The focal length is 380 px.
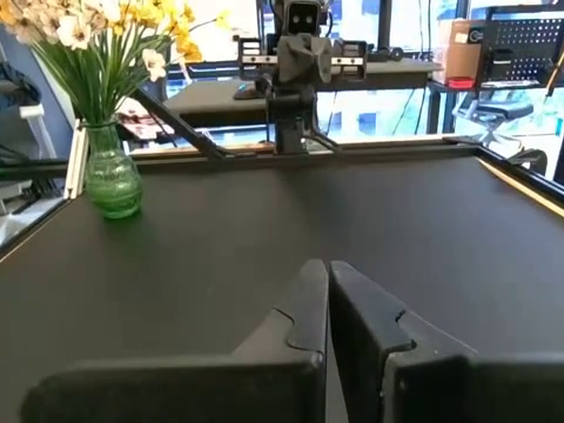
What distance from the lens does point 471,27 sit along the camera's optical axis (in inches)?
84.74

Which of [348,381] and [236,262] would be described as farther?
[236,262]

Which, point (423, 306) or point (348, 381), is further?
point (423, 306)

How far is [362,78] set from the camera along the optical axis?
546 millimetres

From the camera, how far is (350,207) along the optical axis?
55.4cm

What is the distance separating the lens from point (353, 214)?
0.529 meters

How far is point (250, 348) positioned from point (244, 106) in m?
1.025

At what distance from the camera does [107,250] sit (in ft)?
1.556

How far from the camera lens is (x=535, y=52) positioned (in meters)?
2.115

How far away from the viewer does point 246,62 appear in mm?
522

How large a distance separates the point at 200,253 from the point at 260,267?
3.21 inches

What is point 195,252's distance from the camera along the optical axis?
46.2 centimetres

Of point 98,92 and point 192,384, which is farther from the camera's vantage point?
point 98,92

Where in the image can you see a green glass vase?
[113, 181]

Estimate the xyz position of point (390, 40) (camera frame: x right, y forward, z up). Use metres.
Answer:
(0.426, 1.471, 0.669)

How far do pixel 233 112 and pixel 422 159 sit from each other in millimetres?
537

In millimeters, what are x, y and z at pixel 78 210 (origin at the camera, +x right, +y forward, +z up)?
(-311, 596, 1)

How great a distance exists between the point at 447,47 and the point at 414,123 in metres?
0.815
